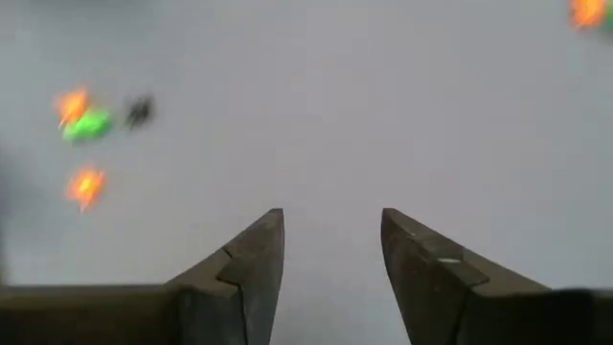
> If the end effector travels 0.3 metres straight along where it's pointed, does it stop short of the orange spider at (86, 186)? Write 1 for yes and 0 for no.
0
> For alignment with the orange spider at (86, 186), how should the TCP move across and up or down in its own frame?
left by 0.202 metres and down by 0.052 metres
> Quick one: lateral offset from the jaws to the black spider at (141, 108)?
left by 0.162 metres
